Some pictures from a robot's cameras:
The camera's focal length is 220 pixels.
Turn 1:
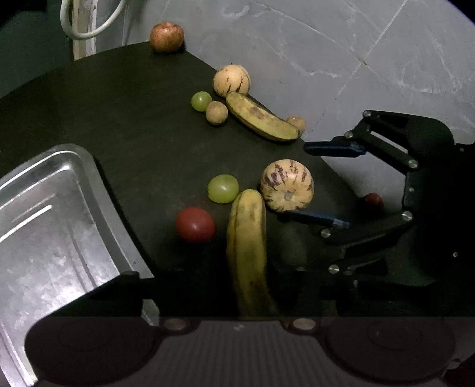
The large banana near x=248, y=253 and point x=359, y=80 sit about 0.23 m from each other.
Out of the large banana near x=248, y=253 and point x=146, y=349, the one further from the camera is the large banana near x=248, y=253.
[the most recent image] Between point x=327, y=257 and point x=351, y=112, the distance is 0.18 m.
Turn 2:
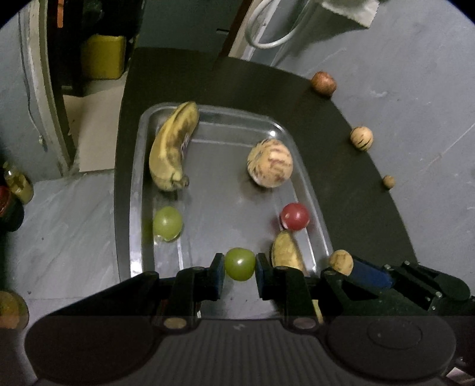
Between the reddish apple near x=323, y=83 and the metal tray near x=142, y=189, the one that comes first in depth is the metal tray.
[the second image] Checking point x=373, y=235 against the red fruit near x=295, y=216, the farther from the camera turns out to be point x=373, y=235.
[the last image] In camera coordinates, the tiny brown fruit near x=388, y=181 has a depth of 0.37 m.
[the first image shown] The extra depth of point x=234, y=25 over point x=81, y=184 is 0.10 m.
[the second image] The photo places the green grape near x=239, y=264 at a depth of 0.14 m.
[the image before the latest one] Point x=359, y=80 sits 0.20 m from the camera.
